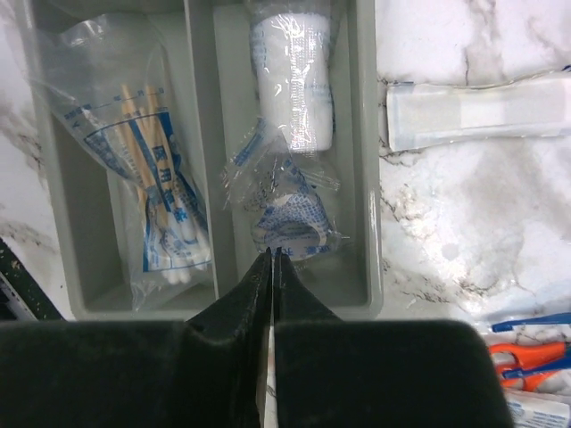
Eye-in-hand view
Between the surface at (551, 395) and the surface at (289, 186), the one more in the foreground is the surface at (289, 186).
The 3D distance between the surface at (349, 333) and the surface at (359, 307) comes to 4.8 inches.
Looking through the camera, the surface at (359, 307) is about 5.9 inches away.
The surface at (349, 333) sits 1.3 inches from the camera.
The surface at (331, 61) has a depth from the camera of 6.4 inches.
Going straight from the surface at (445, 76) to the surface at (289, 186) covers 3.6 inches.
